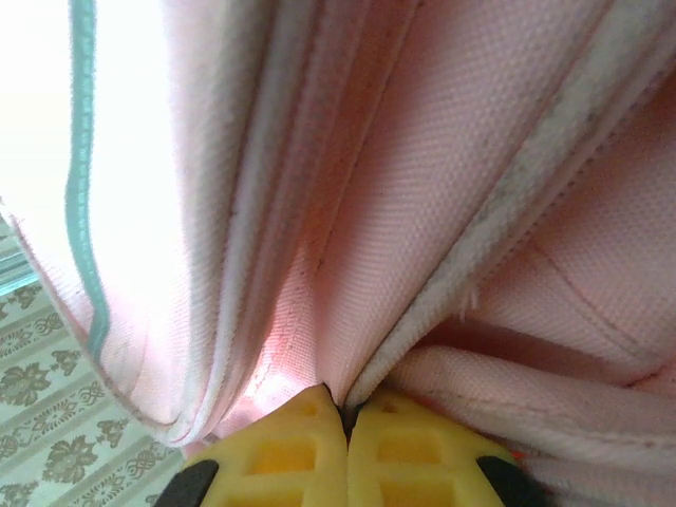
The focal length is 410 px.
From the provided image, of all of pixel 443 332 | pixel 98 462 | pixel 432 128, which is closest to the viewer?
pixel 432 128

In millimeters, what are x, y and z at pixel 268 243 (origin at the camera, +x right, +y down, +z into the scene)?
(-13, -2, 72)

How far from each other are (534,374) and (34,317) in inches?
33.16

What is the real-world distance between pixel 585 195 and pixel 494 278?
0.72 inches

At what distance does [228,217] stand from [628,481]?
71 mm

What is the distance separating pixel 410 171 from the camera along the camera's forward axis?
0.06 metres

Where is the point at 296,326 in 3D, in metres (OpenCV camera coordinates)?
(-0.010, 0.016, 0.091)

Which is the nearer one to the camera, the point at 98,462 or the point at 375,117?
the point at 375,117

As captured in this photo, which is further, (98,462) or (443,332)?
(98,462)

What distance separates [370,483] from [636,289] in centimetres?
4.6

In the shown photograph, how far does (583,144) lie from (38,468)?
0.81 metres

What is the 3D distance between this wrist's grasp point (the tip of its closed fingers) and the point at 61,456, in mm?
736

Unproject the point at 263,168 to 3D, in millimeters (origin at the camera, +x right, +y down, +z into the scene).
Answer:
(-12, -13, 62)

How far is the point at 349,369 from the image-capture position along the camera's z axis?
0.08 metres

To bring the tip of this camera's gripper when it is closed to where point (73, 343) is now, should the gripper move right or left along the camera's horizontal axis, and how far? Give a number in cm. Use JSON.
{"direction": "left", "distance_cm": 46.0}

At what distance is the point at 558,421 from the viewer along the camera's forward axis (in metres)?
0.06

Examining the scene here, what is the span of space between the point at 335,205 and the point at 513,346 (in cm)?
4.0

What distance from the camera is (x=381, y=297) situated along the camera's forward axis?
0.221 ft

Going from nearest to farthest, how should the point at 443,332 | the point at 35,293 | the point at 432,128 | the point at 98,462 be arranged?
1. the point at 432,128
2. the point at 443,332
3. the point at 98,462
4. the point at 35,293

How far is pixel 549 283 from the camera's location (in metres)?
0.06

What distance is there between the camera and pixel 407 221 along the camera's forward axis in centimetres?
6.0

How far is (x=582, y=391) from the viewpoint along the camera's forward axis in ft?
0.20

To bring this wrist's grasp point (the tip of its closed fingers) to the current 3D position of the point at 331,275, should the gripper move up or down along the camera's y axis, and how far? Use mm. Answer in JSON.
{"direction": "up", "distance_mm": 31}

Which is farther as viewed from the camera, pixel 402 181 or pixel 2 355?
pixel 2 355

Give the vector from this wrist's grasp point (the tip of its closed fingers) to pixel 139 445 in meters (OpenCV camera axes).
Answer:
(-0.330, 0.279, 0.574)

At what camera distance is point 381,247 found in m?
0.07

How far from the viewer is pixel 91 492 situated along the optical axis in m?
0.62
